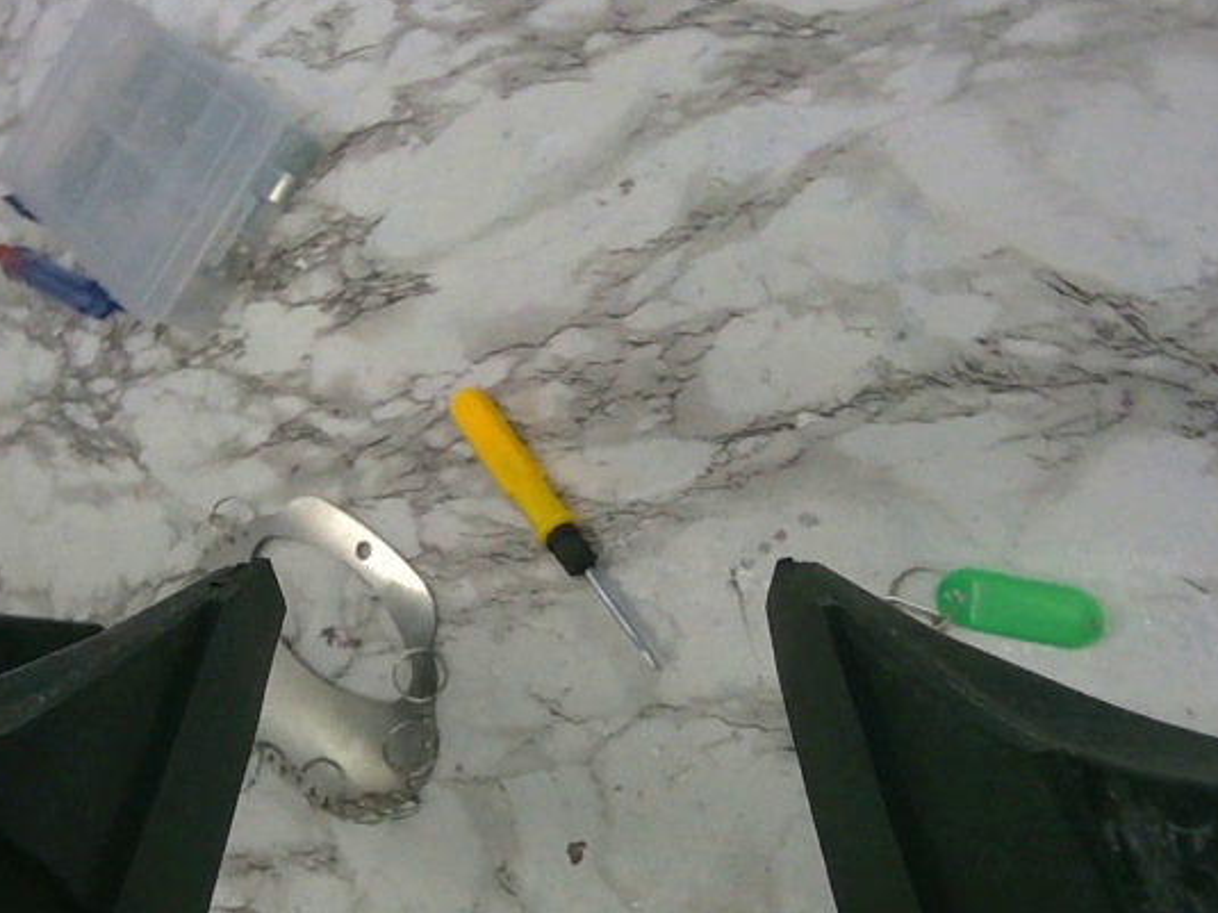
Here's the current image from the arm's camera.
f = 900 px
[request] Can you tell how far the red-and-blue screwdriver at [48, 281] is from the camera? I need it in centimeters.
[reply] 54.6cm or so.
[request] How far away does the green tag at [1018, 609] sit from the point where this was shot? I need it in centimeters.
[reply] Maybe 28.1cm.
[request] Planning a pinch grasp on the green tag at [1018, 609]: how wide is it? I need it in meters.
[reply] About 0.020m.
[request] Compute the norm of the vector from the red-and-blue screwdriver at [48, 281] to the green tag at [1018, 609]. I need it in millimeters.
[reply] Estimated: 554mm.
